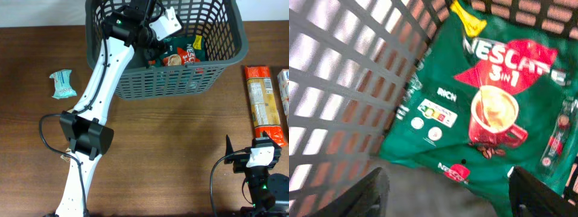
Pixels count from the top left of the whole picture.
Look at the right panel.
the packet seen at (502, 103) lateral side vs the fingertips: Right.
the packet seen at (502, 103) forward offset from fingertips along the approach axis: 4.6 in.
